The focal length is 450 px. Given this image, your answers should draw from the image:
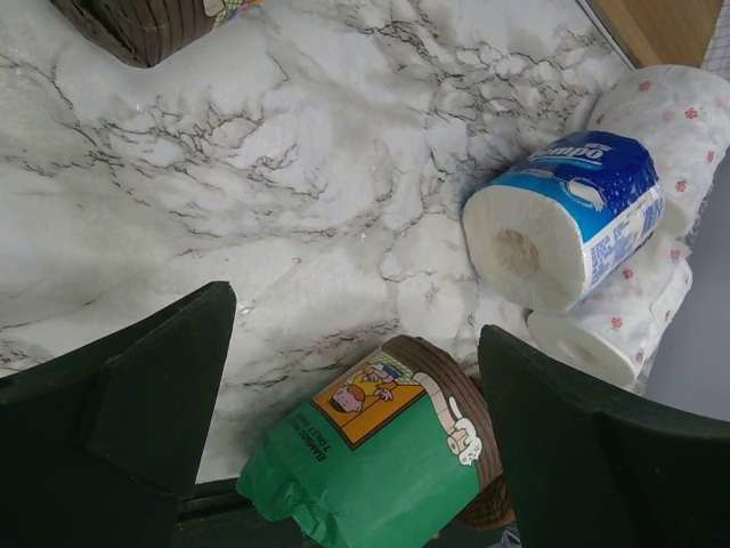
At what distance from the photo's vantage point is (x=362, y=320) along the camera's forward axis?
1.064 ft

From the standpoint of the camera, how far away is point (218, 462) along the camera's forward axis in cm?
28.3

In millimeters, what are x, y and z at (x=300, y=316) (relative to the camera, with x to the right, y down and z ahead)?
(-44, 24, 293)

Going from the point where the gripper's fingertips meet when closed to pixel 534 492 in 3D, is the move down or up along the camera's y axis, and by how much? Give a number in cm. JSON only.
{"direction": "down", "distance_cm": 3.2}

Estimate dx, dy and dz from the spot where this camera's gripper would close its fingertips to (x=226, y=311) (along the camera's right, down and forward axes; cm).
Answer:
(-4.1, -0.8, 0.0)

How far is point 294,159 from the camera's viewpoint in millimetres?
263

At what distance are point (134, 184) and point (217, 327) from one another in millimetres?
121

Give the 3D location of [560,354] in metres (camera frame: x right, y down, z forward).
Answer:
(0.198, 0.077, 0.456)

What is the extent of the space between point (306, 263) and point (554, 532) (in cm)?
21.5

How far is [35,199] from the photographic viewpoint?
195mm

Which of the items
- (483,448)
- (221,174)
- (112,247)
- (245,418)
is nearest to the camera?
(112,247)

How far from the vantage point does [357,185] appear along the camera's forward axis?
0.294 metres

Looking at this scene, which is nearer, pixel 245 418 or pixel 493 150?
pixel 245 418

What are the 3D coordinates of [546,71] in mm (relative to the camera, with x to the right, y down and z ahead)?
(152, -177, 377)

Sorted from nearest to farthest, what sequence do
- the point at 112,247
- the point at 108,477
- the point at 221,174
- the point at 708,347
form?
the point at 108,477 < the point at 112,247 < the point at 221,174 < the point at 708,347

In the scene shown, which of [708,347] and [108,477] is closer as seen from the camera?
[108,477]

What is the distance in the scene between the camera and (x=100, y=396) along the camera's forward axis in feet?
0.251

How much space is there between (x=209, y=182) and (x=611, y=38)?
0.402 m

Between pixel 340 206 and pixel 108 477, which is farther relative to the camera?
pixel 340 206

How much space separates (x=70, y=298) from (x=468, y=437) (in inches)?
8.83

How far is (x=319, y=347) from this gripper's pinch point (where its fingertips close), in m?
0.163

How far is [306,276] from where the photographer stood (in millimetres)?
288

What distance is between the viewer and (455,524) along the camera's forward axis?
0.464m

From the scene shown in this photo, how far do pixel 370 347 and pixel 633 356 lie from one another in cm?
22.8

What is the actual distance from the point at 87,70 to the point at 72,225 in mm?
69

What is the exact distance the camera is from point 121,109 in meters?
0.206

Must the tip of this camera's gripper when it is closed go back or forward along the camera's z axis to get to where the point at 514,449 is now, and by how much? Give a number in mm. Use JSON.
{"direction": "back", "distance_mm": 31}
